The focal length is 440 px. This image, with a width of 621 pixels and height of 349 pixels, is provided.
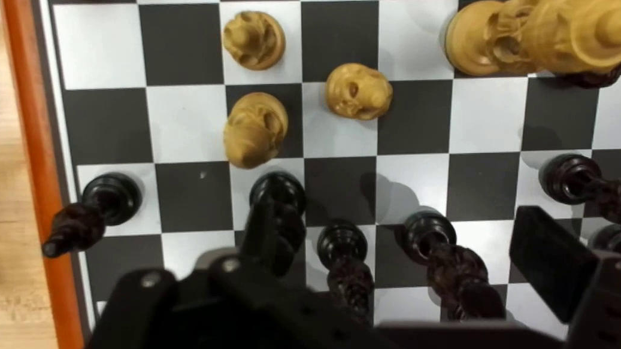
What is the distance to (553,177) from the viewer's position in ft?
0.768

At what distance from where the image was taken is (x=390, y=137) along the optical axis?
0.234 m

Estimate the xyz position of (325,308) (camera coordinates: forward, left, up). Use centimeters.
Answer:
(9.0, -0.3, -2.8)

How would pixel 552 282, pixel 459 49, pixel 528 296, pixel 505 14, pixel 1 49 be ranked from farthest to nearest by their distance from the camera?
pixel 528 296, pixel 1 49, pixel 459 49, pixel 505 14, pixel 552 282

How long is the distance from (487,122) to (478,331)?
0.164 metres

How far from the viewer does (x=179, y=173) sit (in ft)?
0.772

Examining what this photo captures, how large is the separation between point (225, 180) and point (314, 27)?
0.302ft

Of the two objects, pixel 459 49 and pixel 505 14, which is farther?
pixel 459 49

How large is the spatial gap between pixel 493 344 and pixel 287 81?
0.547 feet

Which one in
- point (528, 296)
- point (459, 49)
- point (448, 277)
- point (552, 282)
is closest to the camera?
point (552, 282)

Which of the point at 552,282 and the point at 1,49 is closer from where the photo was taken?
the point at 552,282

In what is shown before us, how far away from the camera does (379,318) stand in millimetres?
260

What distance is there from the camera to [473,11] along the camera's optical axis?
0.685 ft

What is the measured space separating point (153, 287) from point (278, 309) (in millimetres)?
32

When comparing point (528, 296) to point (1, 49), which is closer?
point (1, 49)

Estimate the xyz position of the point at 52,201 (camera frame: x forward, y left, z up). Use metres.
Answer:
(0.241, 0.141, -0.015)

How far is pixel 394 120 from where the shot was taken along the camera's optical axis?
23.2 cm

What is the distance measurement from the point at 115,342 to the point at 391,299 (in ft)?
0.641

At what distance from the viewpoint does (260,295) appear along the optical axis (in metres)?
0.097

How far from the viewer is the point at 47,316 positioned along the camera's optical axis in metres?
0.276

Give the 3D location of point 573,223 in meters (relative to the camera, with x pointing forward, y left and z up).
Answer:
(0.249, -0.150, -0.028)

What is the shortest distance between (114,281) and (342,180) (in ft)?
0.462

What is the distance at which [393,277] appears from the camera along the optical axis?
0.254 meters
